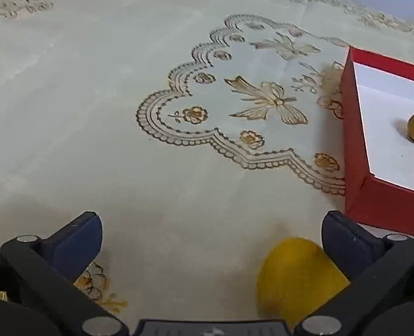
The picture puts the yellow fruit at (295, 279) at a depth of 12.8 cm.
Between the point at (227, 250) and the point at (75, 112), the one that lies farther from the camera is the point at (75, 112).
Seen from the camera, the point at (143, 106) lies at a depth of 26.6 cm.
